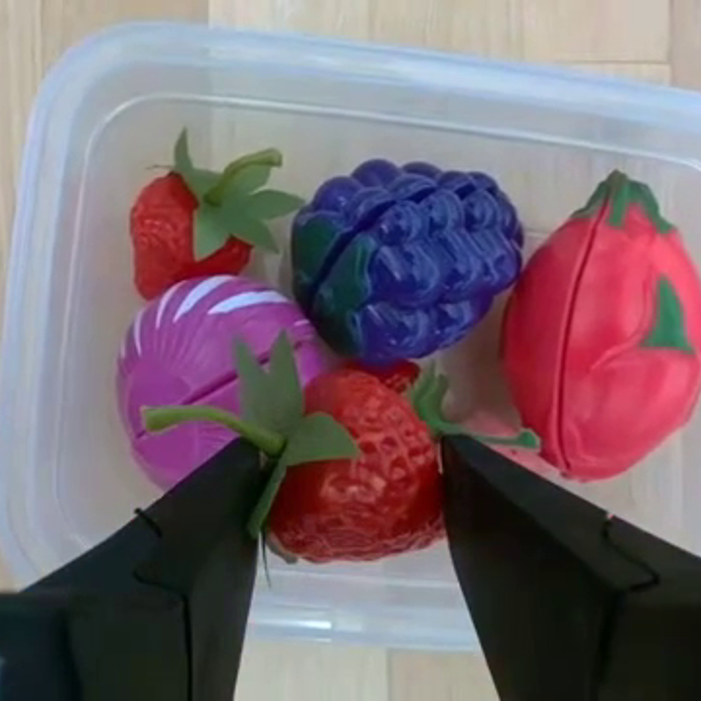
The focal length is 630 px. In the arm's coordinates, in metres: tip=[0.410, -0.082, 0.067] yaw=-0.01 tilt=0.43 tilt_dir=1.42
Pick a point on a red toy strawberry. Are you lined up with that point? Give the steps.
Red toy strawberry: at (345, 435)
Where the gripper would land: (349, 460)
Gap right in the picture: about -0.004 m
Gap up in the picture: about 0.006 m
Picture right, in the arm's axes = (cos(yaw), sin(yaw)) = (cos(-0.01), sin(-0.01)) = (1.000, -0.010)
Picture up, in the arm's axes = (-sin(yaw), cos(yaw)) = (0.010, 1.000)
Move = gap right * picture right + gap up * picture up = -0.004 * (1.000, -0.010) + 0.006 * (0.010, 1.000) = (-0.004, 0.006) m
Goal = tip + move = (0.410, -0.082) + (-0.004, 0.006) = (0.406, -0.076) m
Distance to move = sqrt((-0.004)^2 + 0.006^2) = 0.007 m
Lined up (within 0.02 m)? 0.007 < 0.02, so yes
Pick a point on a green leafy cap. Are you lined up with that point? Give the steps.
Green leafy cap: at (240, 205)
Where the gripper would land: (349, 460)
Gap right in the picture: about -0.021 m
Gap up in the picture: about 0.057 m
Picture right, in the arm's axes = (cos(yaw), sin(yaw)) = (cos(-0.01), sin(-0.01)) = (1.000, -0.010)
Picture up, in the arm's axes = (-sin(yaw), cos(yaw)) = (0.010, 1.000)
Move = gap right * picture right + gap up * picture up = -0.021 * (1.000, -0.010) + 0.057 * (0.010, 1.000) = (-0.020, 0.057) m
Goal = tip + move = (0.410, -0.082) + (-0.020, 0.057) = (0.390, -0.025) m
Distance to move = sqrt((-0.020)^2 + 0.057^2) = 0.060 m
Lined up (within 0.02 m)? 0.060 >= 0.02, so no
